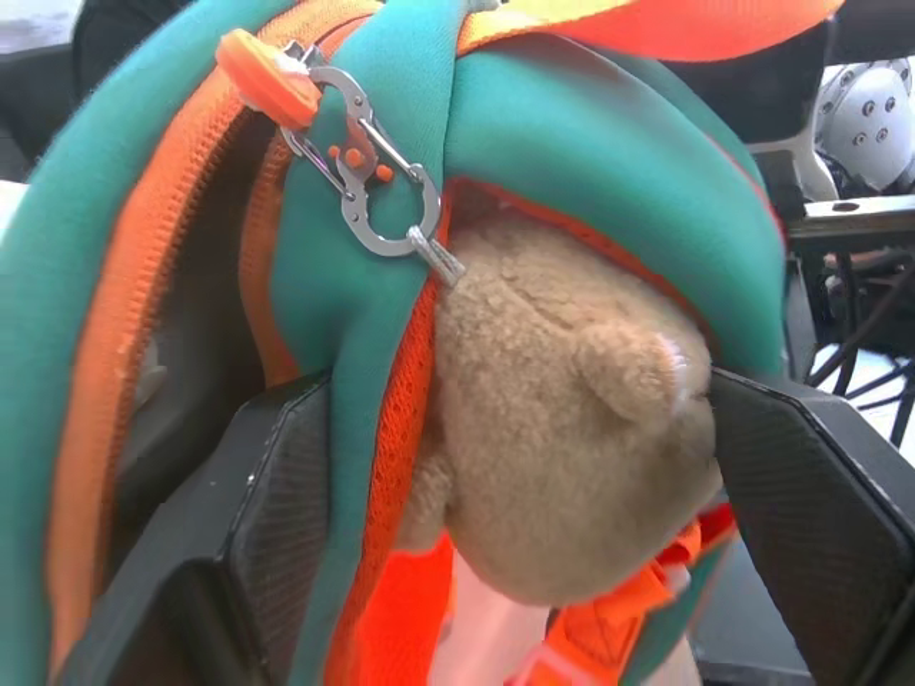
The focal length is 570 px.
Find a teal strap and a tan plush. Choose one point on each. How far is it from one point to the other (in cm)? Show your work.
Teal strap: pixel (55, 242), depth ≈ 7.1 cm
Tan plush: pixel (566, 460), depth ≈ 8.7 cm
Gap across the image ≈ 7.5 cm
Depth gap = 8.7 − 7.1 = 1.6 cm
Straight-line distance = √(gap across the image² + depth gap²) = √(7.5² + 1.6²) = 7.7 cm
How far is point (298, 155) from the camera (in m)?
0.083
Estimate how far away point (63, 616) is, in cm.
7.6
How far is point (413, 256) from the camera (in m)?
0.085
